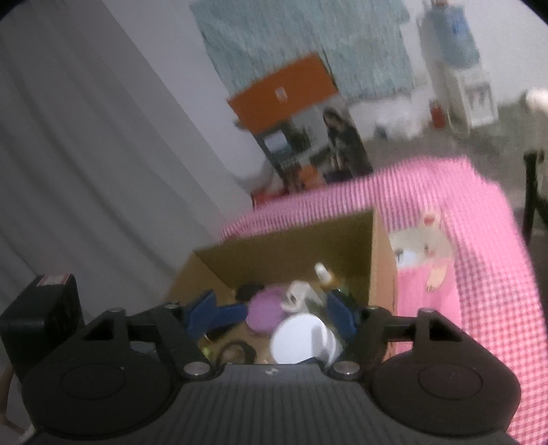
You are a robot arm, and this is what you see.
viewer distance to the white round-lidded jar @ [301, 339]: 19 cm
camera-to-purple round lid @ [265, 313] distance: 36 cm
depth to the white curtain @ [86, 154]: 99 cm
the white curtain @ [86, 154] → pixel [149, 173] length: 39 cm
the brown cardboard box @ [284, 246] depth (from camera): 34 cm
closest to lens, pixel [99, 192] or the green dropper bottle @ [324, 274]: the green dropper bottle @ [324, 274]
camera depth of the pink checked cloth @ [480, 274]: 22 cm
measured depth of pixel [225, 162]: 148 cm
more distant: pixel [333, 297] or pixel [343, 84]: pixel [343, 84]
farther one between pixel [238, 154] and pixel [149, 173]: pixel [238, 154]
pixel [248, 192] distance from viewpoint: 164 cm
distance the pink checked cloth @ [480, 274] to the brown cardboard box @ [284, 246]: 25 cm
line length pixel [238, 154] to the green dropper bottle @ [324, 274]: 148 cm
